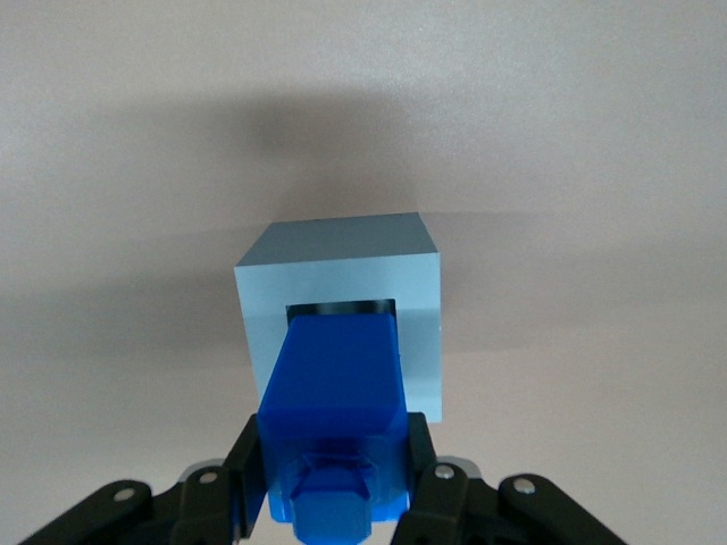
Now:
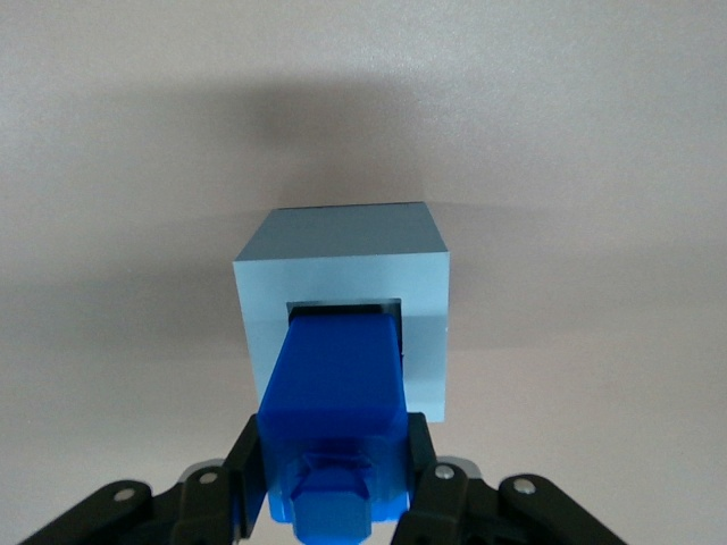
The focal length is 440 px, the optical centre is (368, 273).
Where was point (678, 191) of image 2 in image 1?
[662, 196]
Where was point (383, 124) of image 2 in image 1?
[375, 139]
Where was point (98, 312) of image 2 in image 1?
[103, 328]
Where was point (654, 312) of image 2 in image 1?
[644, 314]
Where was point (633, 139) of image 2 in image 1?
[616, 147]
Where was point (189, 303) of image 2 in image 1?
[191, 316]
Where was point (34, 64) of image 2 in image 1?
[39, 91]
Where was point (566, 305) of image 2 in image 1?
[558, 309]
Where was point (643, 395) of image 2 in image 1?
[637, 395]
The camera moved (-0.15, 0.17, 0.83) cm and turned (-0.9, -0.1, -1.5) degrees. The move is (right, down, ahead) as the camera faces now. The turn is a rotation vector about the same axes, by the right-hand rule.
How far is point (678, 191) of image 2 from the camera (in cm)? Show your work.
Match in image 1: (662, 196)
Lens distortion: small
With the camera's turn undone = (662, 196) rotated by (0.9, 0.1, 1.5) degrees = (666, 197)
Disparity in x = 666 - 678 = -12 px
Pixels from centre = 666 - 368 = 298 px
Depth = (focal length * move right - pixels from centre * move ahead) / disparity = (440 * (-0.15) - 298 * 0.83) / (-12) = (-66 - 247.34) / (-12) = -313.34 / (-12) = 26.1 cm
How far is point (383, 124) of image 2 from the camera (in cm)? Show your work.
Match in image 1: (375, 139)
Lens distortion: small
With the camera's turn undone = (375, 139) rotated by (0.9, 0.1, 1.5) degrees = (379, 132)
Disparity in y = 132 - 124 = 8 px, too small to triangulate
Estimated depth: about 24.1 cm
